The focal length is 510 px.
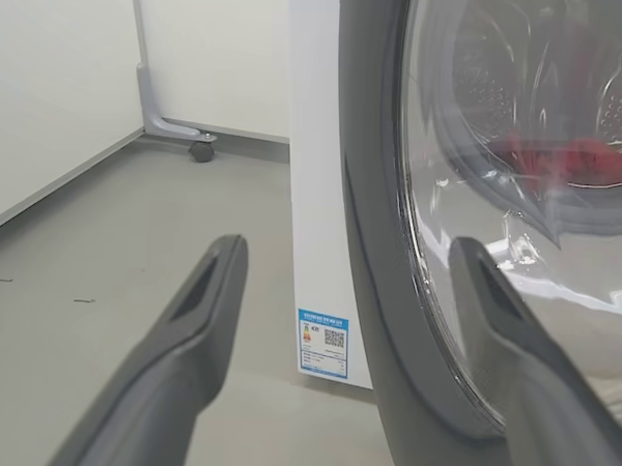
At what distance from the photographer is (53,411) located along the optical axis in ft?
2.200

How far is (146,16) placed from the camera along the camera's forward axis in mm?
1219

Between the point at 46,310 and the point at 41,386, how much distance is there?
0.513 ft

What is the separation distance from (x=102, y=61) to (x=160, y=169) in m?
0.277

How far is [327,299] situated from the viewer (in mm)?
590

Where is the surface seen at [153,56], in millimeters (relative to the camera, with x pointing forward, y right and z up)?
(1280, -398, 448)

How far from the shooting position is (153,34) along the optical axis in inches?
48.94

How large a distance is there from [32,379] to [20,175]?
455 millimetres

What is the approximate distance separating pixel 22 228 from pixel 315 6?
83.8cm

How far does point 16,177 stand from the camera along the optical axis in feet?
3.255

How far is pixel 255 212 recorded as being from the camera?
105.2cm

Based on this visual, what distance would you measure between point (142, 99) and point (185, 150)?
0.609ft

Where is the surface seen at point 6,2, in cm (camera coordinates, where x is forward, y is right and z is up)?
(87.3, -53.2, 40.1)

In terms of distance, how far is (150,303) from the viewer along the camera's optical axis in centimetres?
82.7

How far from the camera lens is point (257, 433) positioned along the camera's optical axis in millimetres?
636

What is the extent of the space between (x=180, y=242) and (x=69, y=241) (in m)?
0.202

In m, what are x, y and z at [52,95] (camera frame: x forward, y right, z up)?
(1.033, -0.519, 0.276)

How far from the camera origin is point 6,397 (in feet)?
2.276
